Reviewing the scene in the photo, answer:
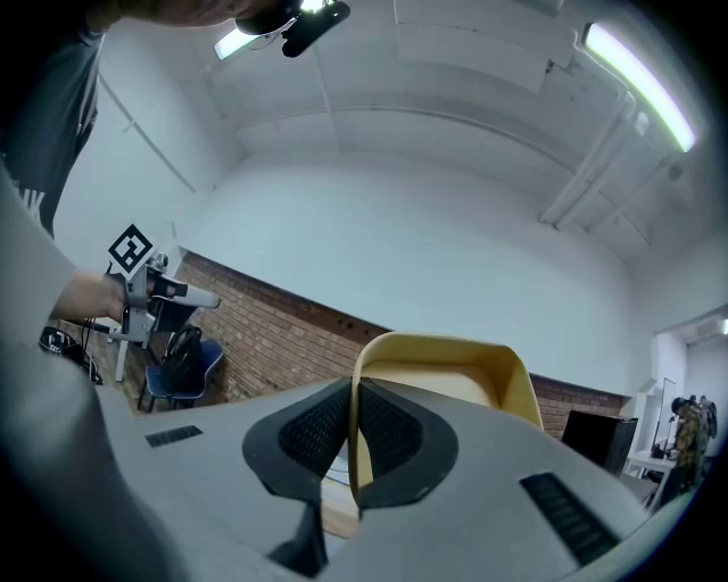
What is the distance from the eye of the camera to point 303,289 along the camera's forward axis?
1107 millimetres

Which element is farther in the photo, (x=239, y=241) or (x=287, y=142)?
(x=287, y=142)

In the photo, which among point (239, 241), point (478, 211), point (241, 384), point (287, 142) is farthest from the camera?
point (287, 142)

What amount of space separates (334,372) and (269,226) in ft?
4.21

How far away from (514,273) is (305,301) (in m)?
1.54

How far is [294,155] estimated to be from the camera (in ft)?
5.66

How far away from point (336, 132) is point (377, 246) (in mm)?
1464

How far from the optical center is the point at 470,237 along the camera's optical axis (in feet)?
3.65

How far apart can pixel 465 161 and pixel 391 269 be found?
1416mm

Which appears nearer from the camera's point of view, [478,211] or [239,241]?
[478,211]

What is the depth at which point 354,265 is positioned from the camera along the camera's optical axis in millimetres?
1125

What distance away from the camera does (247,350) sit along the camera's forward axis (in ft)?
3.75

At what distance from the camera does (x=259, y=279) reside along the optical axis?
1.17 metres

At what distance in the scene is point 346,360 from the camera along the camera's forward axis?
3.460 ft

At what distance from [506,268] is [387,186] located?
3.753 ft

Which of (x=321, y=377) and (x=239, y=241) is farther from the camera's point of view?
(x=239, y=241)

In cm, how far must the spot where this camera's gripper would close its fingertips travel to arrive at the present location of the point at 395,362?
5.1

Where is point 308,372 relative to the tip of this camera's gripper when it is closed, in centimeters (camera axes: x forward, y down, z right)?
(94.3, 49.8, -34.6)

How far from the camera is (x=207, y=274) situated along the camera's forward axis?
1460 mm

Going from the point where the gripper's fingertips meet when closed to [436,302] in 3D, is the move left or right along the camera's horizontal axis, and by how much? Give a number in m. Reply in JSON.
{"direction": "right", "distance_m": 0.454}

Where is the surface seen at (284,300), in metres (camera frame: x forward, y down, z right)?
(1.249, 0.087, -0.589)

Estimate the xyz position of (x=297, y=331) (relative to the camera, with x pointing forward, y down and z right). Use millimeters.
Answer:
(1157, 298, -457)

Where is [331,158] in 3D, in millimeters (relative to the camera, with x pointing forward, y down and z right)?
(1585, -1415, -329)

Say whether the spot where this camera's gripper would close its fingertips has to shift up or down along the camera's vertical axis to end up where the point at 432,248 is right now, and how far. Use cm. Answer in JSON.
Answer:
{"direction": "up", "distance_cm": 33.3}

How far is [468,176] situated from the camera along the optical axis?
133.1cm

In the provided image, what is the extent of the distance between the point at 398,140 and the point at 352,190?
76.2 cm

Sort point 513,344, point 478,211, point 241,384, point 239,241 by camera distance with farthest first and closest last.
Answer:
point 239,241, point 478,211, point 241,384, point 513,344
